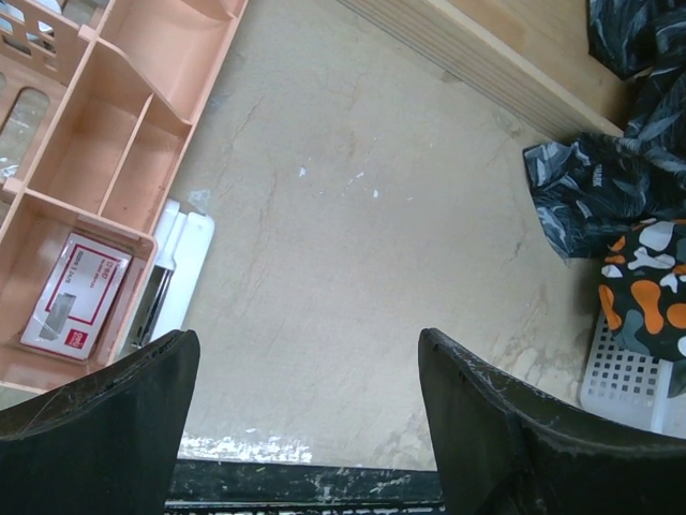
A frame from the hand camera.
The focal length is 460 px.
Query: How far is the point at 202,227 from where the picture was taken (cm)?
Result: about 29.9 cm
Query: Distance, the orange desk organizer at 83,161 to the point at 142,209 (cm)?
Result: about 4.4 cm
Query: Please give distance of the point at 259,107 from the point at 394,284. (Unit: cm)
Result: about 18.7 cm
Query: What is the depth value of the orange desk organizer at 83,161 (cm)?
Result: about 27.8 cm
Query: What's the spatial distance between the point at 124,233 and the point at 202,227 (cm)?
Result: about 7.4 cm
